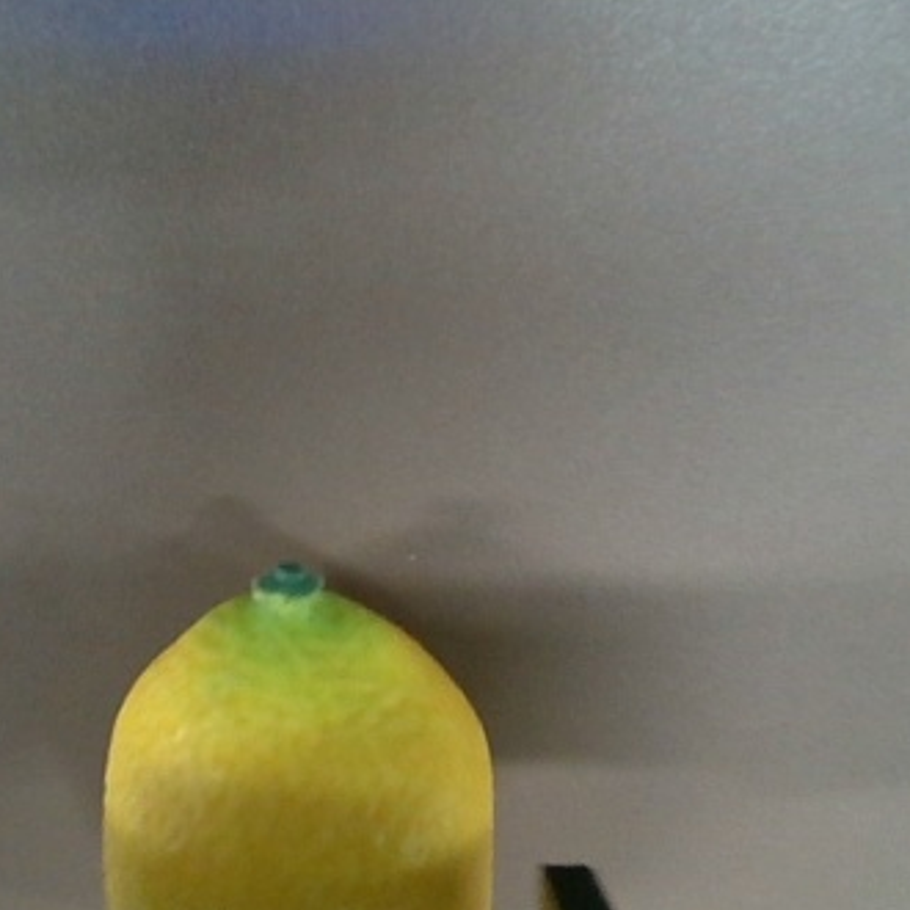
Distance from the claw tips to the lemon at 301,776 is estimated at 0.037 m.
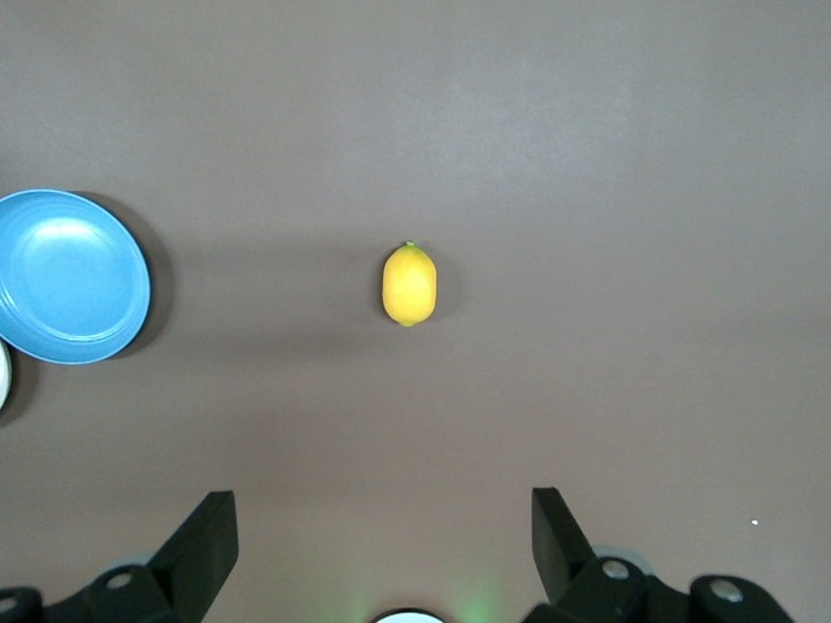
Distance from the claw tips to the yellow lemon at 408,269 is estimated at 0.378 m.
